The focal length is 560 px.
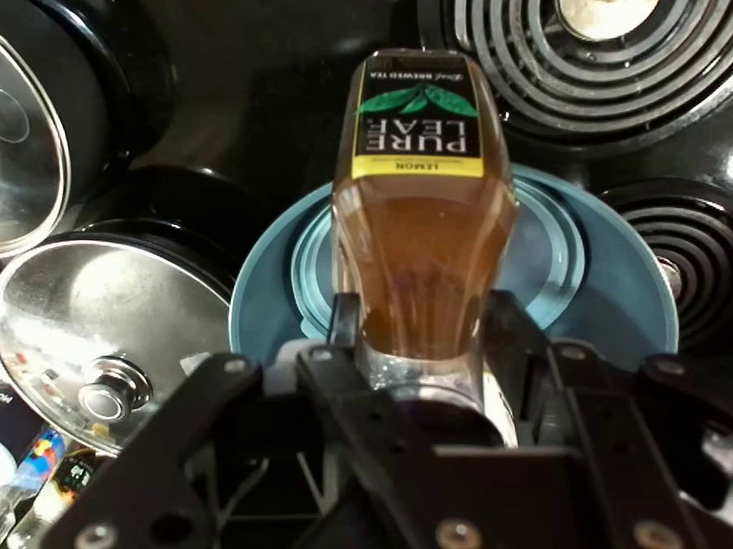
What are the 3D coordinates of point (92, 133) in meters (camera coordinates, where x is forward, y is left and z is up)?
(0.408, 0.207, 0.107)

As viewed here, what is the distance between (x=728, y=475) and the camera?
114 millimetres

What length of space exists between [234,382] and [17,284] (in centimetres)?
45.7

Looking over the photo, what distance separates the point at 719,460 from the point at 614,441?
39mm

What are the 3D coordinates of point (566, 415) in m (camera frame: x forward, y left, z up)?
(0.112, -0.039, -0.027)

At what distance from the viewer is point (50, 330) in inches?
20.94

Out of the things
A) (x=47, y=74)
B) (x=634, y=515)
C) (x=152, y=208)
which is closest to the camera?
(x=634, y=515)

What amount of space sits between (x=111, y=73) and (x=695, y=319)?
0.537 metres

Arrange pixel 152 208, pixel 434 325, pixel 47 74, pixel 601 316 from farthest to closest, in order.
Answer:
pixel 152 208 > pixel 601 316 > pixel 47 74 > pixel 434 325

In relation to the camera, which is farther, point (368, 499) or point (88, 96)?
point (88, 96)

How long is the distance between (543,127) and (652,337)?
169 mm

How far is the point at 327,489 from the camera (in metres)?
0.106

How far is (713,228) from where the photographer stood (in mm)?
470

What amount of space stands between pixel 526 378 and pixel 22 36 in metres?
0.382

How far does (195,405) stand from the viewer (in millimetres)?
105

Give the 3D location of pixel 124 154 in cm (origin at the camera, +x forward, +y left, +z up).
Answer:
(47.9, 21.4, 10.6)

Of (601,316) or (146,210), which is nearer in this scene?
(601,316)

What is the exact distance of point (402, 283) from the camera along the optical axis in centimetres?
16.5

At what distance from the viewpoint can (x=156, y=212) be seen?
510 mm

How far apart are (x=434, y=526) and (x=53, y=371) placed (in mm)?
578

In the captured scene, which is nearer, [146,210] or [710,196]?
[710,196]

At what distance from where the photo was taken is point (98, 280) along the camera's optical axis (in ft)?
1.725

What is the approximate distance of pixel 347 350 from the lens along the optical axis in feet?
0.440
